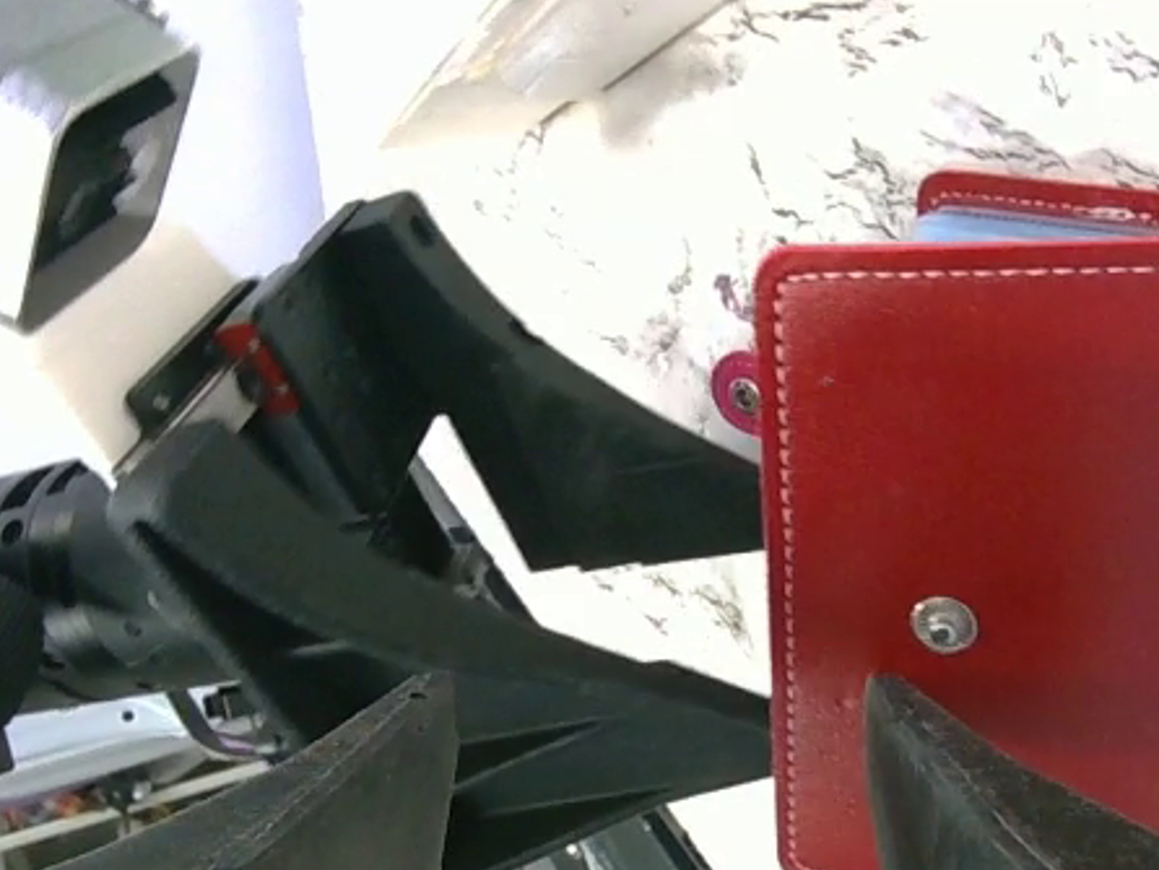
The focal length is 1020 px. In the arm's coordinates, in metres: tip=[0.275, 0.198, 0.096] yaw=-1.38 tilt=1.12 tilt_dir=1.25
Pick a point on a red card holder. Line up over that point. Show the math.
Red card holder: pixel (1038, 442)
Going straight down, the gripper lands at: (1062, 573)
Error right in the picture ≈ 0.030 m, after correcting for the viewing angle (in raw pixels, the point is left of the landing spot)
Error up in the picture ≈ 0.039 m
Picture right, in the arm's axes = (cos(yaw), sin(yaw)) = (cos(-1.38), sin(-1.38)) = (0.190, -0.982)
Picture up, in the arm's axes = (-sin(yaw), cos(yaw)) = (0.982, 0.190)
Move = error right · picture right + error up · picture up = 0.030 · (0.190, -0.982) + 0.039 · (0.982, 0.190) = (0.044, -0.022) m
Goal = tip + move = (0.275, 0.198) + (0.044, -0.022) = (0.319, 0.176) m
Distance to move = √(0.044² + (-0.022)²) = 0.049 m
Lined up before the move (within 0.02 m)? 0.049 ≥ 0.02, so no
